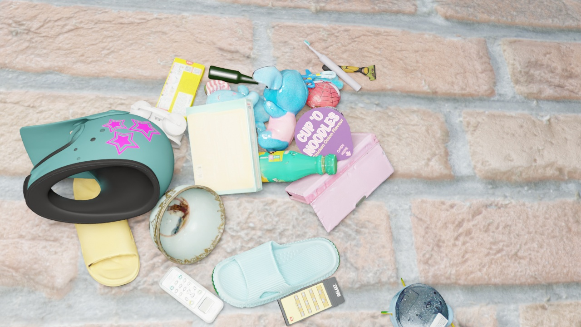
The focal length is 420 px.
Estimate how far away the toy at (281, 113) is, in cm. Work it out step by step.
Edges: (274, 66), (280, 150)
Real size: about 18.5 cm
Size in the image = sqrt((280 - 274)^2 + (150 - 66)^2) = 84 px
Depth = focal length * real size / size in the image = 420 * 18.5 / 84 = 92.5 cm
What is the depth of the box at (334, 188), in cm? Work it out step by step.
Edges: (295, 200), (374, 134)
Real size: about 23.6 cm
Size in the image = sqrt((374 - 295)^2 + (200 - 134)^2) = 103 px
Depth = focal length * real size / size in the image = 420 * 23.6 / 103 = 96.2 cm
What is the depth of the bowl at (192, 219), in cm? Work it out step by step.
Edges: (187, 185), (187, 264)
Real size: about 15.9 cm
Size in the image = 264 - 185 = 79 px
Depth = focal length * real size / size in the image = 420 * 15.9 / 79 = 84.5 cm
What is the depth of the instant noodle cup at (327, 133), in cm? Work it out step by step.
Edges: (294, 133), (351, 133)
Real size: about 12.9 cm
Size in the image = 351 - 294 = 57 px
Depth = focal length * real size / size in the image = 420 * 12.9 / 57 = 95.1 cm
